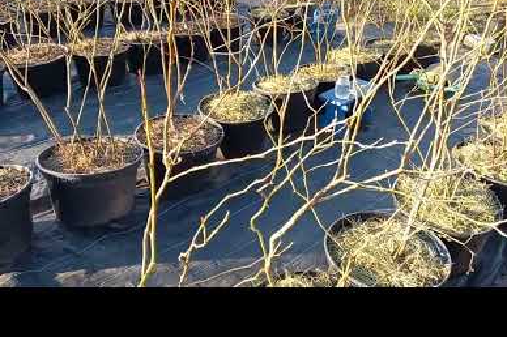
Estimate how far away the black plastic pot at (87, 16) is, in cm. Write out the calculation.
Endpoints: (71, 13), (104, 13)
Actual size ≈ 33.4 cm
Size in the image = 104 − 71 = 33 px
Focal length ≈ 500 px
Distance from the camera = focal length × actual size ÷ size in the image = 500 × 33.4 ÷ 33 = 506.1 cm
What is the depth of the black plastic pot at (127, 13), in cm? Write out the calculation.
Endpoints: (111, 12), (143, 12)
Actual size ≈ 34.6 cm
Size in the image = 143 − 111 = 32 px
Distance from the camera = focal length × actual size ÷ size in the image = 500 × 34.6 ÷ 32 = 540.6 cm
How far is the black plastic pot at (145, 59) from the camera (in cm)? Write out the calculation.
Endpoints: (127, 59), (162, 59)
Actual size ≈ 28.5 cm
Size in the image = 162 − 127 = 35 px
Distance from the camera = focal length × actual size ÷ size in the image = 500 × 28.5 ÷ 35 = 407.1 cm
